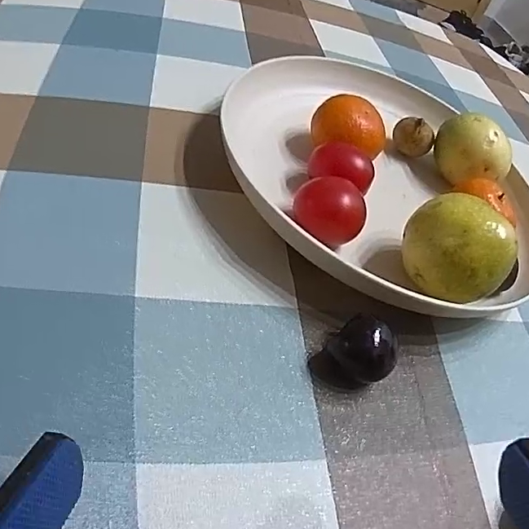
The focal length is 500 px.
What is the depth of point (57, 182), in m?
0.254
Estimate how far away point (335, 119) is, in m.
0.309
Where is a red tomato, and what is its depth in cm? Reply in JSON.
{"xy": [328, 207], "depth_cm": 26.1}
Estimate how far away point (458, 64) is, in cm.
59.1
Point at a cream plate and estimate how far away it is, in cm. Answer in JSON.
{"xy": [270, 103], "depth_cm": 34.2}
